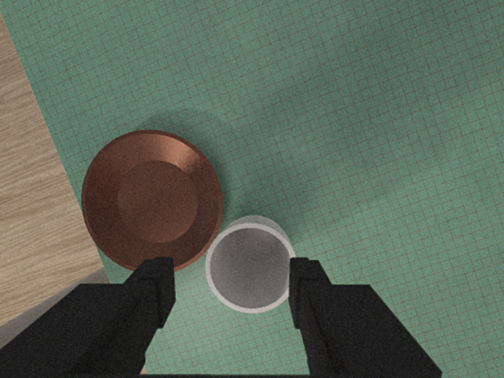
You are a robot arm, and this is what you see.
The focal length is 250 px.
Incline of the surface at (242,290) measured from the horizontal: 87 deg
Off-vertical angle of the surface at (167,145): 60 deg
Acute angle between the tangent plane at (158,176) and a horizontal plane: 0 deg
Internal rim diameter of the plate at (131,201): 133 mm
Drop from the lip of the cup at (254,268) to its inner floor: 70 mm
